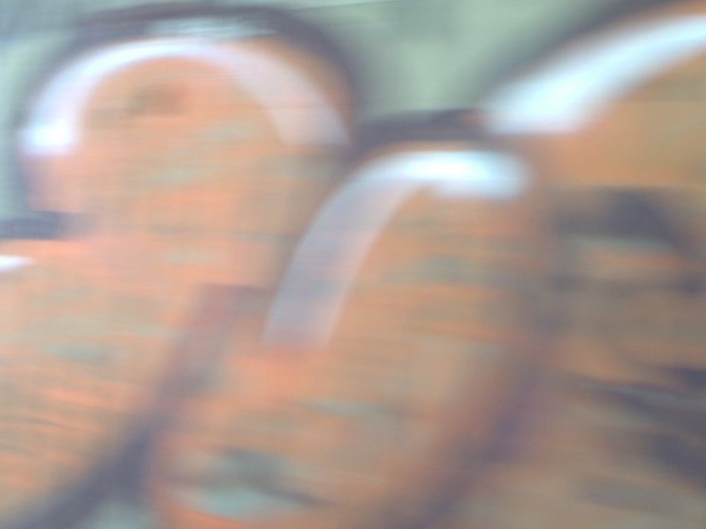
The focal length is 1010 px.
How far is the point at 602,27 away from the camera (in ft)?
4.81

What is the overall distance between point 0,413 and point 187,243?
0.60 m

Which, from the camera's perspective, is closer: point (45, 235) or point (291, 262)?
point (291, 262)

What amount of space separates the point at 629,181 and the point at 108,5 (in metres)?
1.19

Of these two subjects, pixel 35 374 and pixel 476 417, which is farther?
pixel 35 374

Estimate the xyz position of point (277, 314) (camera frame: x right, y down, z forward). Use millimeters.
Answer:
(-141, 90, 1876)

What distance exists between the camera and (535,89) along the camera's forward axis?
5.12ft

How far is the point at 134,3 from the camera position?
214cm

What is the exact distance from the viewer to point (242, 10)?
6.39 feet

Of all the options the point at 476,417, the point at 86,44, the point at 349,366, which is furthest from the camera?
the point at 86,44

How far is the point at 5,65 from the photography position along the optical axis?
7.54 ft

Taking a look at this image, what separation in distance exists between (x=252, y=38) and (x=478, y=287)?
67cm

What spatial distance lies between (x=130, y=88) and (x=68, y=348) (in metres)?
0.54

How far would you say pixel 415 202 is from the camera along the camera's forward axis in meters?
1.77

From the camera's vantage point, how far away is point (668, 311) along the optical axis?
1.42 metres

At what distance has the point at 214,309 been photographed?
1946 millimetres

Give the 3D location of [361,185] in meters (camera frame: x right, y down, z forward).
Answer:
(0.01, -0.12, 1.62)

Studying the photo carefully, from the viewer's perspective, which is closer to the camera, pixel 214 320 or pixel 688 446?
pixel 688 446

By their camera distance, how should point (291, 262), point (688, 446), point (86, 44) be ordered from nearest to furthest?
point (688, 446)
point (291, 262)
point (86, 44)

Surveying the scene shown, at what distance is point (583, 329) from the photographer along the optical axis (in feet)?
4.80

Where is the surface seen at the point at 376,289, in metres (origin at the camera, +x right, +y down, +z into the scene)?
(0.04, 0.04, 1.63)

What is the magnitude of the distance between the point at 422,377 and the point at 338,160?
0.50 m

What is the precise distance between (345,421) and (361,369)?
17 centimetres
